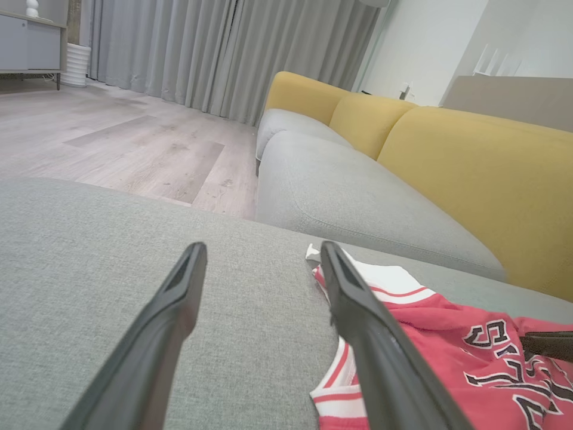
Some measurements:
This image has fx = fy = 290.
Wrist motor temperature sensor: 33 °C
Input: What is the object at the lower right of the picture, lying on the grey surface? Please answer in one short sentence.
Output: It is a red and white garment with lettering on it.
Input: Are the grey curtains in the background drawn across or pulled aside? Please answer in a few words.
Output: Drawn across
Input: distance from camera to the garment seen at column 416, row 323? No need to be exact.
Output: 26cm
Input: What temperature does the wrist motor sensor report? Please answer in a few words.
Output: 33 °C
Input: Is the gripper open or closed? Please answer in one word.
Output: Open
